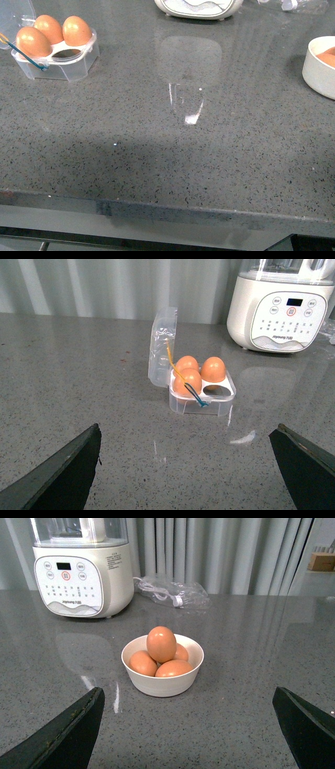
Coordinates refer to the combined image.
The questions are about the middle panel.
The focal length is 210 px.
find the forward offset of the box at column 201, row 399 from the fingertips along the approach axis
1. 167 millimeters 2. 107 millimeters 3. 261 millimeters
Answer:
1. 167 millimeters
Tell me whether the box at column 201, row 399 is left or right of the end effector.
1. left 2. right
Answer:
2. right
